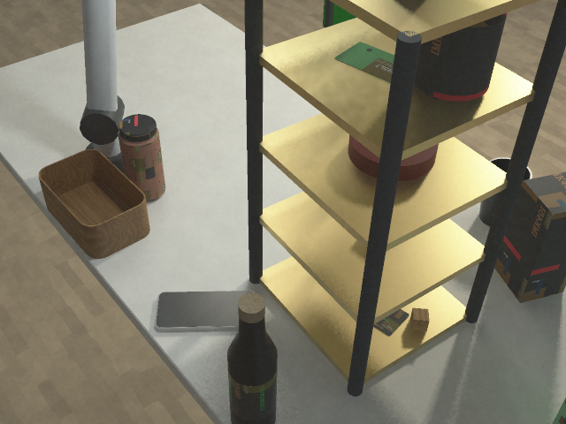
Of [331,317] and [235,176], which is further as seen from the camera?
[235,176]

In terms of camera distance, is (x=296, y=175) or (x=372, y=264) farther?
(x=296, y=175)

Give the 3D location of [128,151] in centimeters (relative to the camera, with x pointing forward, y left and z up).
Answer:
(117.0, 25.5, 10.0)

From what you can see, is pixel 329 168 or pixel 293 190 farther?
pixel 293 190

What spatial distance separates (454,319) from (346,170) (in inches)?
12.53

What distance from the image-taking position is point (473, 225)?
122.0 centimetres

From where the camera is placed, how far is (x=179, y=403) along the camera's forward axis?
199.9 centimetres

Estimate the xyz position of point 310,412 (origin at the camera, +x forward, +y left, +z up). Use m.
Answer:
(0.942, -0.037, -0.268)

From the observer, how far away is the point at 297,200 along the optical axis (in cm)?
104.4

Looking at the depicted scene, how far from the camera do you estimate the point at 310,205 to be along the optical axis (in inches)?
40.79

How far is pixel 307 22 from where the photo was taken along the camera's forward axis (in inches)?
145.66

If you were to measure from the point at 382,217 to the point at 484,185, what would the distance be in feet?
0.656

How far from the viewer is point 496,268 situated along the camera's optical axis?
1.139 meters

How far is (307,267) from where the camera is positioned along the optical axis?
0.949 meters

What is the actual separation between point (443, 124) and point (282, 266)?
45.5 centimetres

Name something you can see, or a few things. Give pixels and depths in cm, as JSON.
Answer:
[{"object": "jar", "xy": [142, 154], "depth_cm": 117.2}, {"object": "bin", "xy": [95, 203], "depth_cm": 123.8}]

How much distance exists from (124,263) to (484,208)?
60.9cm

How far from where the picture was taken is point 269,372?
32.74 inches
